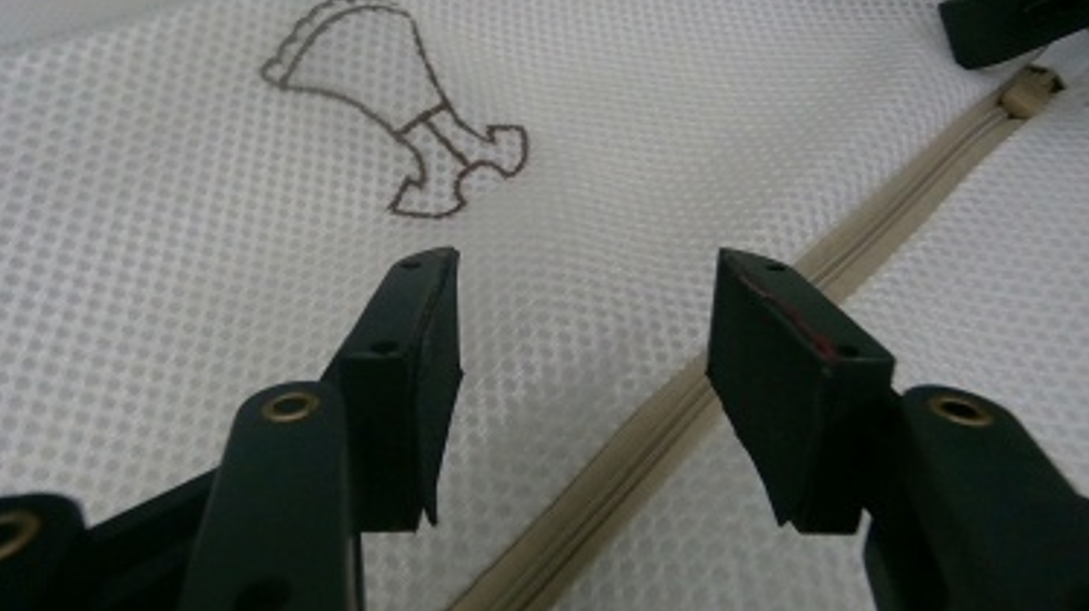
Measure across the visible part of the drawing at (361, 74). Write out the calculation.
Physical size ≈ 6.2 cm
Opposite edges: (305, 18), (464, 177)
Size in the image = sqrt((464 - 305)^2 + (177 - 18)^2) = 225 px
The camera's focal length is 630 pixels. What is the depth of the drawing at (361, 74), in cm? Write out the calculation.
Distance from the camera = focal length * physical size / size in the image = 630 * 6.2 / 225 = 17.4 cm
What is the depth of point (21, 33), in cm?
20.5
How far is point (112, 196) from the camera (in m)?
0.154
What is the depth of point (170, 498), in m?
0.065
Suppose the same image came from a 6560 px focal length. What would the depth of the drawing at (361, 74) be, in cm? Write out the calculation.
Distance from the camera = focal length * physical size / size in the image = 6560 * 6.2 / 225 = 180.8 cm
